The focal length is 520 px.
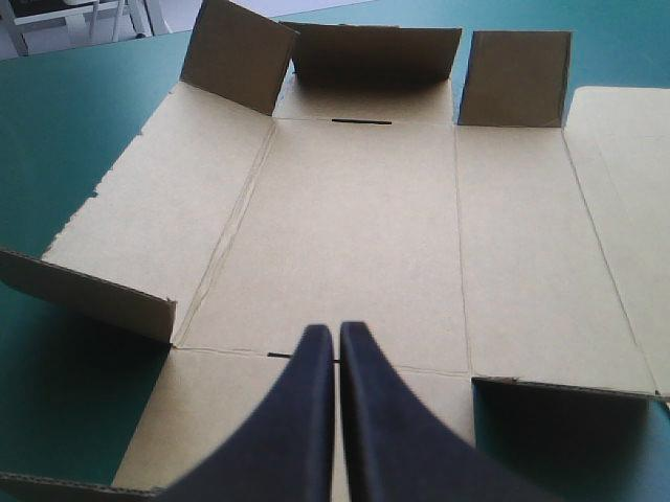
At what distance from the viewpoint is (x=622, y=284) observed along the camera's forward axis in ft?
1.056

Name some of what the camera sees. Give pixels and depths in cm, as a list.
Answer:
- box floor (356,231): 37.1 cm

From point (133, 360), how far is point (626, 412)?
0.890 feet

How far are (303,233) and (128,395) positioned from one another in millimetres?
151

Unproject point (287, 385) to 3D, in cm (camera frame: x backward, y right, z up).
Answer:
(-9.0, -0.8, -2.8)

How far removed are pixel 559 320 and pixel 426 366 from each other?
8.5cm

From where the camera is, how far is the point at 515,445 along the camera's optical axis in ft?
0.849

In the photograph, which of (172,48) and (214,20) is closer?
(214,20)

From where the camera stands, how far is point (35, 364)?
312mm

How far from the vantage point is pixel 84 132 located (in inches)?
19.65

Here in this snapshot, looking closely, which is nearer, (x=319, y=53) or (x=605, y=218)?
(x=605, y=218)

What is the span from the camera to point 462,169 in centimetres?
41.2

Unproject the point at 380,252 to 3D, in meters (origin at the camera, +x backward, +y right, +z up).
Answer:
(-0.355, 0.034, -0.019)

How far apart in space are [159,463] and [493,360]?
18.5 cm

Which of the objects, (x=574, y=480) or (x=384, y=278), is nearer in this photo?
(x=574, y=480)

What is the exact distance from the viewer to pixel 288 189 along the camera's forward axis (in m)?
0.405

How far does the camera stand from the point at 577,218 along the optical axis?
365 mm

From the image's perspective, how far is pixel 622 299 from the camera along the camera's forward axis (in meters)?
0.315
